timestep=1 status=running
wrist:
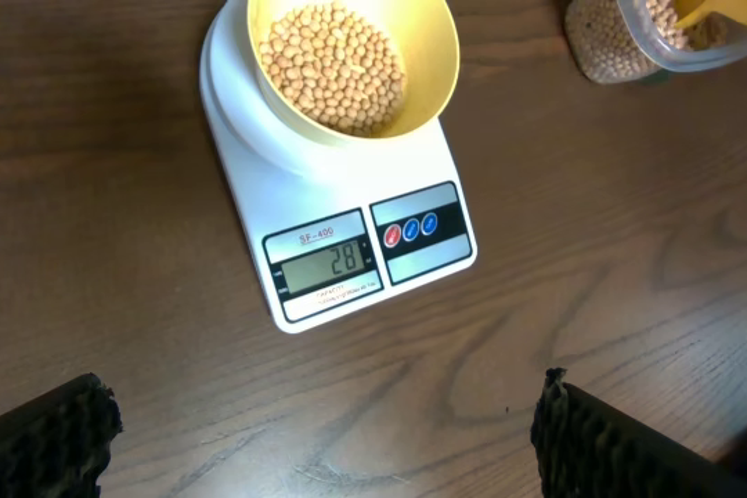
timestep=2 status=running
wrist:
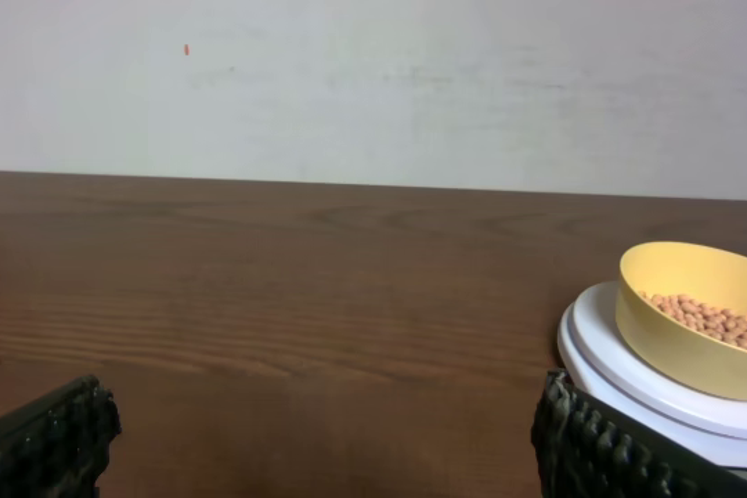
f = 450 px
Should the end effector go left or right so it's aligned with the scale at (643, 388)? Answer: Right.
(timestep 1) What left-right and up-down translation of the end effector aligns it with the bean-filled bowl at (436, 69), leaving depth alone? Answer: 63 millimetres right, then 51 millimetres up.
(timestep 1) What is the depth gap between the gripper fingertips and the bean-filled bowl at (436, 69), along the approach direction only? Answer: 213 millimetres.
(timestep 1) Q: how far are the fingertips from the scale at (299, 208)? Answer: 190 millimetres.
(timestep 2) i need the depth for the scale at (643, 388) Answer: 272 millimetres.
